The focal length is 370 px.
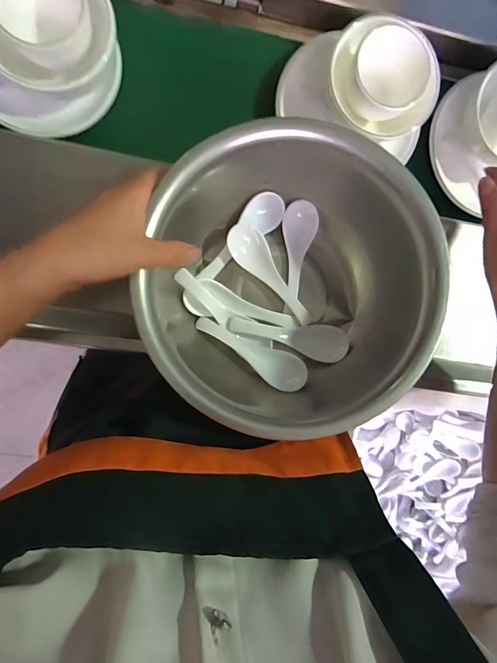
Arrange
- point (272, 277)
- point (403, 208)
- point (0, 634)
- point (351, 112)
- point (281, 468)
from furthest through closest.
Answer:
point (351, 112) → point (272, 277) → point (403, 208) → point (281, 468) → point (0, 634)

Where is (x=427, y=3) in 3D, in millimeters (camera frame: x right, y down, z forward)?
(224, -411, 466)

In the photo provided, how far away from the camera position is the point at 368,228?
0.357 meters

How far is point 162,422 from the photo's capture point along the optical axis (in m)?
0.326

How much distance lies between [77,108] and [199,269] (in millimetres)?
204

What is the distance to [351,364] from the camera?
368 millimetres

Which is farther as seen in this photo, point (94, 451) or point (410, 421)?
point (410, 421)

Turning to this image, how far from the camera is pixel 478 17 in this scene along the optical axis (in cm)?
44.5

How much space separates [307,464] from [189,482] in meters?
0.086

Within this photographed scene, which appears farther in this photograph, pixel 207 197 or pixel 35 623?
pixel 207 197

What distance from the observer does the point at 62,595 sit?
0.546 ft

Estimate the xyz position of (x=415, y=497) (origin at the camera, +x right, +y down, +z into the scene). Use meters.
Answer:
(0.355, 0.352, 0.788)

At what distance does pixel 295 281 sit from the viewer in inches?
14.88

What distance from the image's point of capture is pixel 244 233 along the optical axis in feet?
1.173

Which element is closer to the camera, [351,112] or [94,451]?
[94,451]

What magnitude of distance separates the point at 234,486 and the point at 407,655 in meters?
0.114

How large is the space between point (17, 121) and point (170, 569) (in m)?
0.423

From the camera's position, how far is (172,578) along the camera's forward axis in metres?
0.191

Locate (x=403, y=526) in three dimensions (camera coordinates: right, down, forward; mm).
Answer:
(328, 412, 786)

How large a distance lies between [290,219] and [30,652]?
1.170 feet

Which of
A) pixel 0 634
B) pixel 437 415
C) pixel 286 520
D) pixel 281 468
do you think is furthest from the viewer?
pixel 437 415

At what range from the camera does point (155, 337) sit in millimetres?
289

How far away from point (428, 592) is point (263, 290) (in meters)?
0.268
